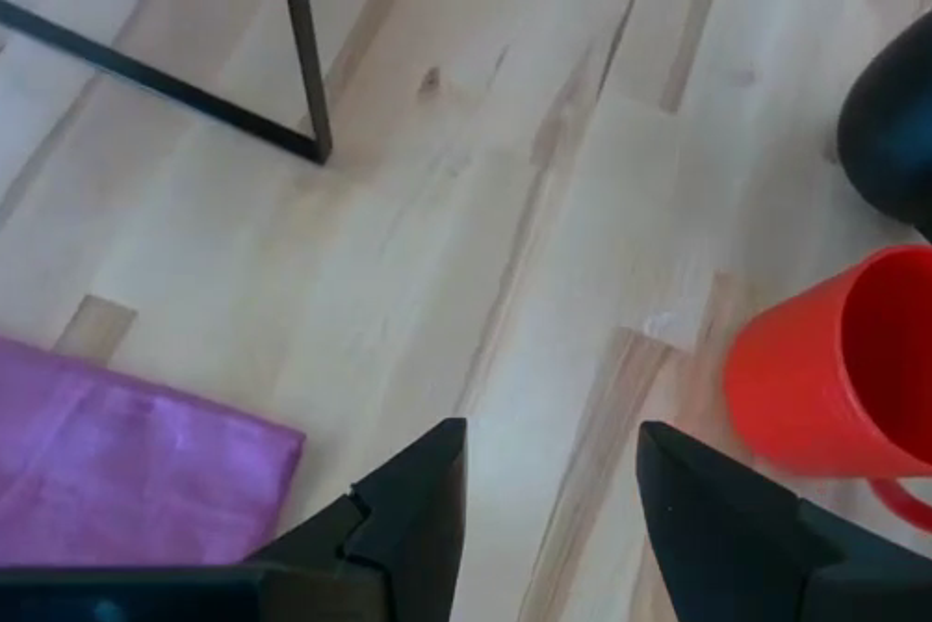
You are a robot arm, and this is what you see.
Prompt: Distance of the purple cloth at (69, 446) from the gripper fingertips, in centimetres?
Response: Approximately 21.7cm

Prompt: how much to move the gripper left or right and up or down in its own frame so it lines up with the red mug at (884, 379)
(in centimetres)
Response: Right: 16.9cm, then down: 5.7cm

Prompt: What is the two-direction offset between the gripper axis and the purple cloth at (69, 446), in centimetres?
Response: Left: 17.8cm, then down: 6.2cm

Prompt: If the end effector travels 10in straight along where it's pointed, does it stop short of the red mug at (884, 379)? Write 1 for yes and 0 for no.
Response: 0

